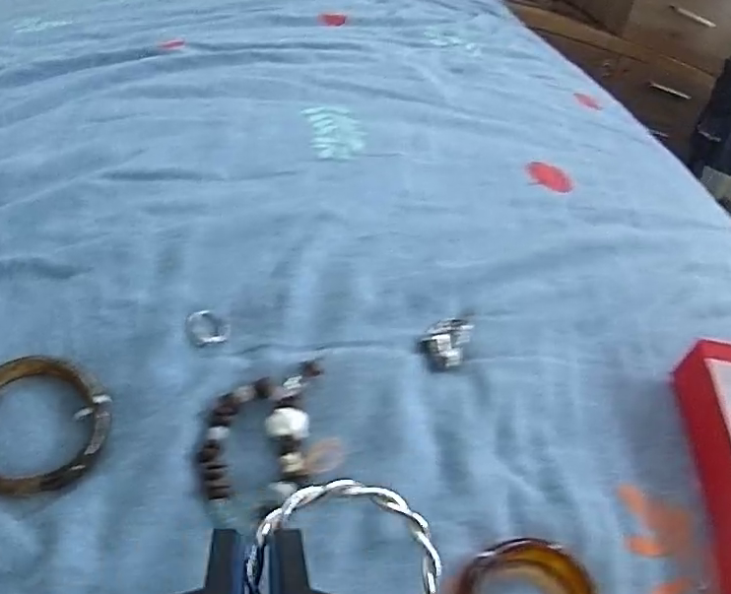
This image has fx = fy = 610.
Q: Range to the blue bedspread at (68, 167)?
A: 391 millimetres.
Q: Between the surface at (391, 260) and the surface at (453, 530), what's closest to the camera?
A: The surface at (453, 530).
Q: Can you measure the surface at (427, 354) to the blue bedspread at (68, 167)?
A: 280 millimetres.
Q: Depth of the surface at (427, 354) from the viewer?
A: 338 millimetres.
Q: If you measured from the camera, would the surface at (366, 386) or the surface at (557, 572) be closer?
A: The surface at (557, 572).
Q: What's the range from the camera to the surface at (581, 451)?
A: 314 millimetres.
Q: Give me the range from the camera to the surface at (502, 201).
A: 486 millimetres.
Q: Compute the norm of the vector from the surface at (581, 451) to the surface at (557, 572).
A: 78 millimetres.
